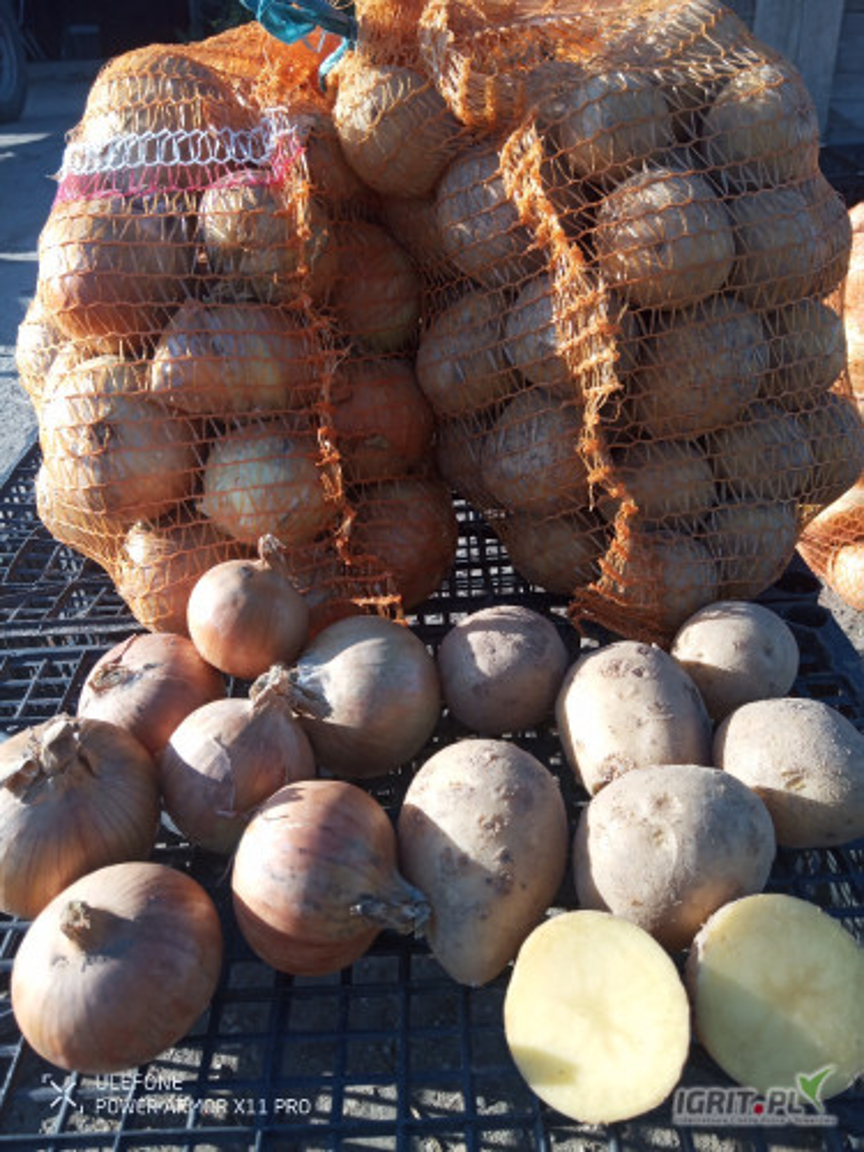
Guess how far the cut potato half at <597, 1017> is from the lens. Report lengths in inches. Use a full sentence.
The z-distance from the camera to the cut potato half at <597, 1017> is 17.1 in.
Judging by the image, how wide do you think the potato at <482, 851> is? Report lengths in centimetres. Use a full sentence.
The width of the potato at <482, 851> is 6.2 cm.
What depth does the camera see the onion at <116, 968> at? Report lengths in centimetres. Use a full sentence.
The onion at <116, 968> appears at a camera distance of 42.8 cm.
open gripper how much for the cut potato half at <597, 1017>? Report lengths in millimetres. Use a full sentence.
The cut potato half at <597, 1017> has a width of 63 mm.
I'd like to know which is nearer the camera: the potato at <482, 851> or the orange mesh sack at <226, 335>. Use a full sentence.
Weighing the potato at <482, 851> against the orange mesh sack at <226, 335> for camera distance, the nearer is the potato.
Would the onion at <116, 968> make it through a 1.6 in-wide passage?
No.
